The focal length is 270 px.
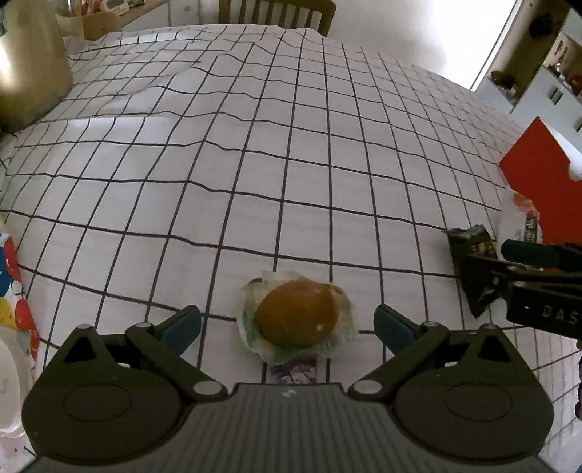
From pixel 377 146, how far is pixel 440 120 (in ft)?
0.563

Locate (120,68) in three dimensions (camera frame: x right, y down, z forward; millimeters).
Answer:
(-256, -267, 293)

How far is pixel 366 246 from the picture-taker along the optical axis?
20.4 centimetres

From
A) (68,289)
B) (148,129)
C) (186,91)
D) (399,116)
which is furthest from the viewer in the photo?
(399,116)

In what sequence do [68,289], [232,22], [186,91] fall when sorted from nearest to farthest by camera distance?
[68,289] → [186,91] → [232,22]

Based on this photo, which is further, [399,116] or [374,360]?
[399,116]

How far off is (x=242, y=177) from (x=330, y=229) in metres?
0.082

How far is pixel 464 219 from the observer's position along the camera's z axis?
0.239m

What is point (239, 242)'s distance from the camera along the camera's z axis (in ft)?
0.617

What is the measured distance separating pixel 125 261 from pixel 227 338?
0.295 feet

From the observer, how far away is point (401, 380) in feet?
0.205

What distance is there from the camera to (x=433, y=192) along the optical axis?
0.816 ft

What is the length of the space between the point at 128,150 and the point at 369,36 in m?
1.146

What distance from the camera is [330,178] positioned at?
23.2cm

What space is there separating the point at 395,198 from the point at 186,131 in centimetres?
20.6

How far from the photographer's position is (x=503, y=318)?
0.623 ft

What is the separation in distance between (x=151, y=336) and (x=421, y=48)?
136.0 cm

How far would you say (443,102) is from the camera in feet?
1.230

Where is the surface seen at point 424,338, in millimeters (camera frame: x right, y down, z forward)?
(48, 33, 83)

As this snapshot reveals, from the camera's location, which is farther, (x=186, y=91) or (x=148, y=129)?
(x=186, y=91)

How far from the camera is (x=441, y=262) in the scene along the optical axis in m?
0.208

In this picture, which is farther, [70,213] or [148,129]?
[148,129]

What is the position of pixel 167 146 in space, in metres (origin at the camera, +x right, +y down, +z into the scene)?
(-0.110, -0.088, 0.221)
